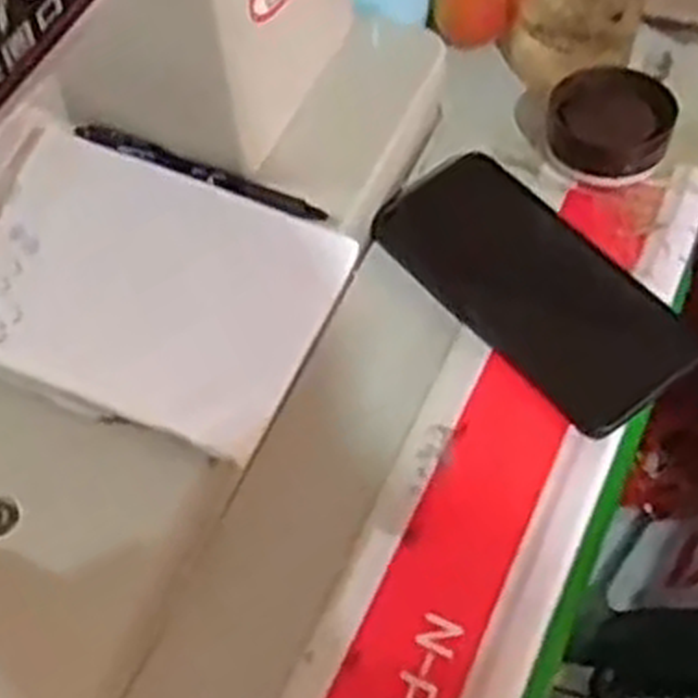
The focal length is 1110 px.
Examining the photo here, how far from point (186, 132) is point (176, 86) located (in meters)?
0.026

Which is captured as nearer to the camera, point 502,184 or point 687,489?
point 502,184

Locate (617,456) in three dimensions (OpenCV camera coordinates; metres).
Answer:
(0.124, 0.050, 0.517)

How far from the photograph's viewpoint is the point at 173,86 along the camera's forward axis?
51.0 centimetres

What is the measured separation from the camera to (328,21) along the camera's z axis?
557mm

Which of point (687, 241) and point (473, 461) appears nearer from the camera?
point (473, 461)

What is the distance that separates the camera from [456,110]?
0.638 metres

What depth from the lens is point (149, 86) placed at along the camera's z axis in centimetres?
51.9

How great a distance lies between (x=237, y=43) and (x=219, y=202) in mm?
78

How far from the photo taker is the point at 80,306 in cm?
50.1

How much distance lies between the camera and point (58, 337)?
492mm

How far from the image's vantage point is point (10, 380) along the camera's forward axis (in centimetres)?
47.9

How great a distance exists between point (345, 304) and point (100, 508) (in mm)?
173

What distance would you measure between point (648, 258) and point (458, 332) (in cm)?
10.7

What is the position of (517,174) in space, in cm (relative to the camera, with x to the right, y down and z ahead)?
(9.1, -9.4, 61.1)

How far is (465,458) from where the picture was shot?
52.2 centimetres

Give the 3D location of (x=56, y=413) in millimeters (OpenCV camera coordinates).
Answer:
(-127, 28, 473)

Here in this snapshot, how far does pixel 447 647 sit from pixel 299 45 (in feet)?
0.933

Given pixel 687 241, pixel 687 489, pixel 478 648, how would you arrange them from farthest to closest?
pixel 687 489, pixel 687 241, pixel 478 648

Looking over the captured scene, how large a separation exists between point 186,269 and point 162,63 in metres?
0.092

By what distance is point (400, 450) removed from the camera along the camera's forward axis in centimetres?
52.3

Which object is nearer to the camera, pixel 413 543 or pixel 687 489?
pixel 413 543

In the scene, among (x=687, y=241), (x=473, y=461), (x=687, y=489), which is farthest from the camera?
(x=687, y=489)
